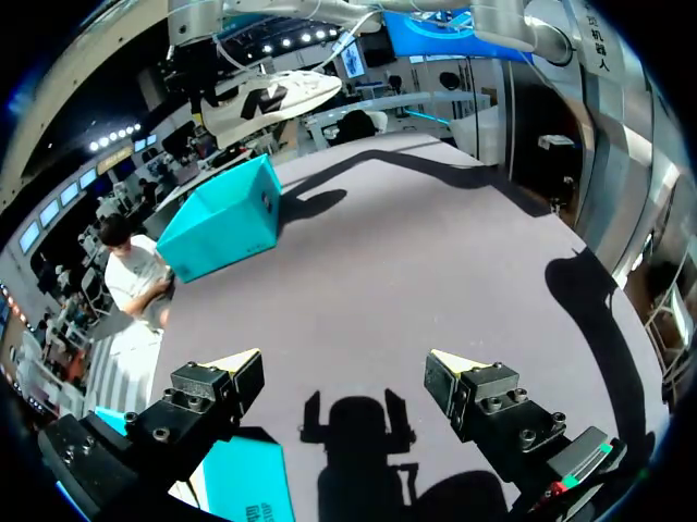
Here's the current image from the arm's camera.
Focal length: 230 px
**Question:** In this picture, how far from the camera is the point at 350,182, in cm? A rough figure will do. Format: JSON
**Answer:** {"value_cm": 66}

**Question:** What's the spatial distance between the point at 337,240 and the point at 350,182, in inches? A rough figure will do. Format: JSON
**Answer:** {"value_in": 11}

